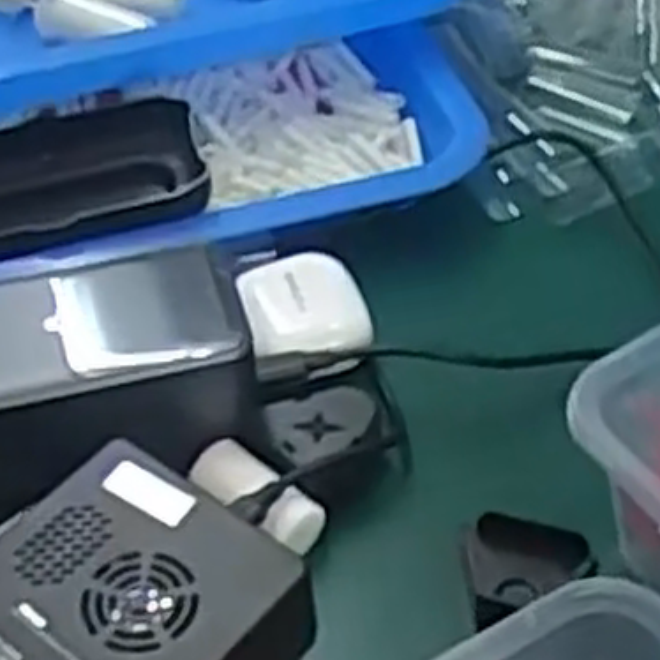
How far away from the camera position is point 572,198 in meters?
0.519

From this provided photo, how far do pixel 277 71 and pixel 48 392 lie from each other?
22.2 cm

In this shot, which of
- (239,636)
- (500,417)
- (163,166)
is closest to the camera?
(239,636)

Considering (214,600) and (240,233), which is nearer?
(214,600)

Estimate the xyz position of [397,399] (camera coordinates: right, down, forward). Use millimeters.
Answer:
(22, 23, 444)

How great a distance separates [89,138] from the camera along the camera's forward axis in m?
0.493

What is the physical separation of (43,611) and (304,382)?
0.127 meters

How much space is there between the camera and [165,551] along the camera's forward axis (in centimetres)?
35.0

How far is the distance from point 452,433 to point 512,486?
26 mm

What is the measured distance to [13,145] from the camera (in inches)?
19.32

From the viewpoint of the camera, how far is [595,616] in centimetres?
32.5

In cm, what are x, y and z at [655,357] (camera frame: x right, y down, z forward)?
(9.2, 0.8, 38.2)

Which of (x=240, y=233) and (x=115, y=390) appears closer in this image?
(x=115, y=390)

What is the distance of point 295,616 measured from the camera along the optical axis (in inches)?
13.27

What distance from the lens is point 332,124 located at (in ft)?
1.737

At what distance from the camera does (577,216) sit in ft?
1.698

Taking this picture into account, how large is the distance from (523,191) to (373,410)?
0.433 feet

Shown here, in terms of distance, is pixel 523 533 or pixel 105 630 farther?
pixel 523 533

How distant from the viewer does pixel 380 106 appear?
53.5 centimetres

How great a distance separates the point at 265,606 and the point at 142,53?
0.238 m

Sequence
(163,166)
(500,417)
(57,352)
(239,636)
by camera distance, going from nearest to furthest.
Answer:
1. (239,636)
2. (57,352)
3. (500,417)
4. (163,166)

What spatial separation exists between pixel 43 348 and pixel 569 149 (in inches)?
8.74

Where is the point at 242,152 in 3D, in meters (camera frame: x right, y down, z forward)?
(-0.034, -0.068, 0.515)
